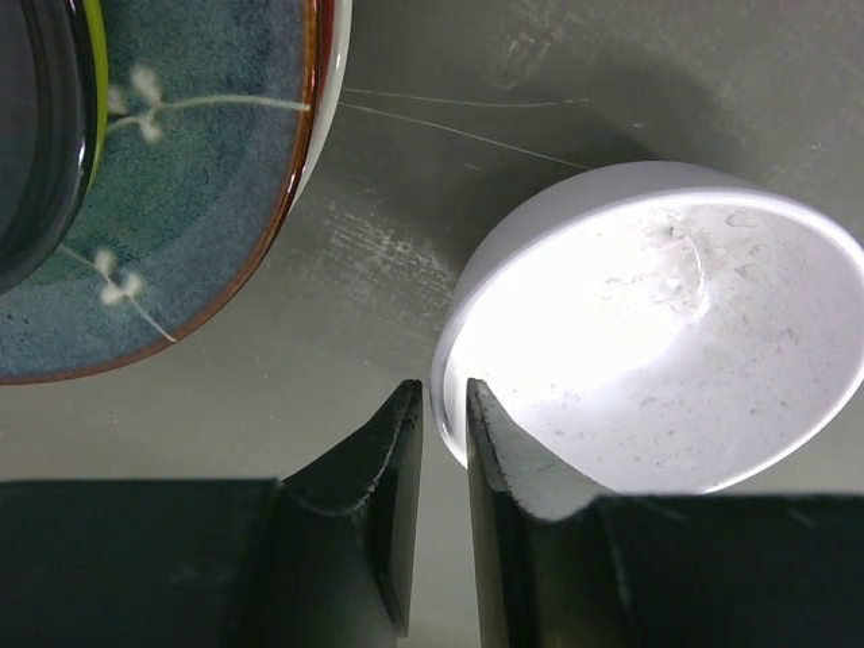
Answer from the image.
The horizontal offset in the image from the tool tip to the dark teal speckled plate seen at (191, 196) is 6 cm to the left.
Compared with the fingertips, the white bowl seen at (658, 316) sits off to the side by 7 cm to the right.
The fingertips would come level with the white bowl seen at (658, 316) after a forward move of 3 cm.
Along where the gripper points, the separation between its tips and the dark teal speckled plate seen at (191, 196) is 2 cm.
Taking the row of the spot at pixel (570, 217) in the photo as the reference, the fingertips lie below it.
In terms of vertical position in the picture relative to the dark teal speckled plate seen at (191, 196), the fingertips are further down.
